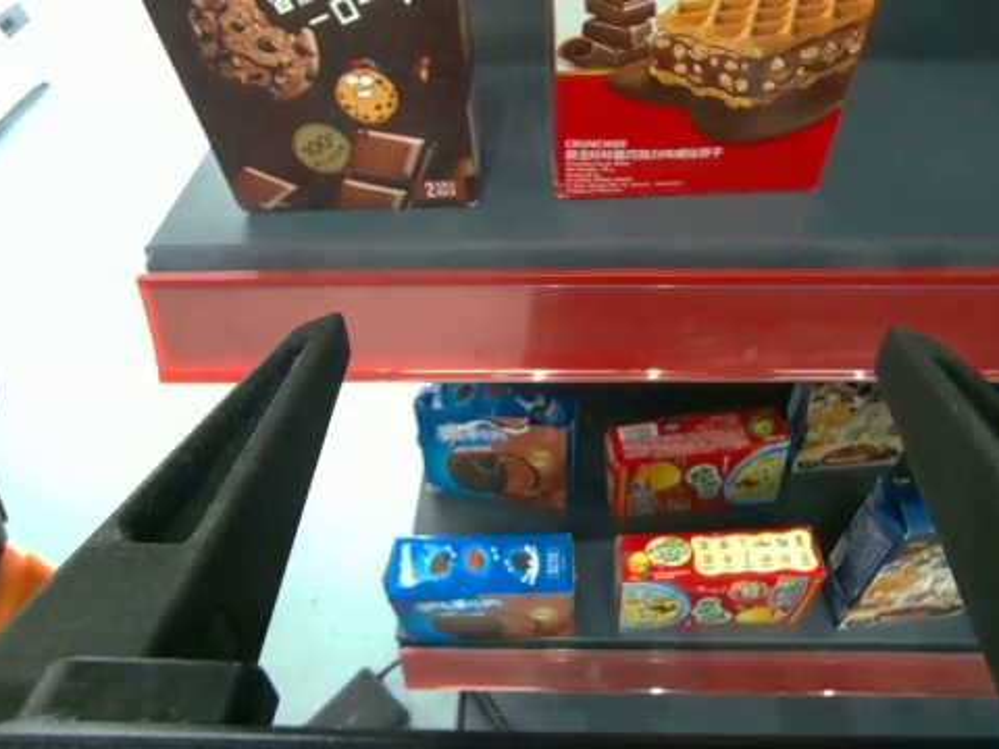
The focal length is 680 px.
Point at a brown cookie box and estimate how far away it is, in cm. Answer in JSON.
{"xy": [319, 94], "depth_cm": 21.2}
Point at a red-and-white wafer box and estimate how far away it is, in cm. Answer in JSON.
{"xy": [702, 94], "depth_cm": 21.5}
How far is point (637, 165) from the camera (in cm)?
23.4
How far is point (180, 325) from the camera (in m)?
0.238
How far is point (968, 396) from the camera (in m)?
0.106
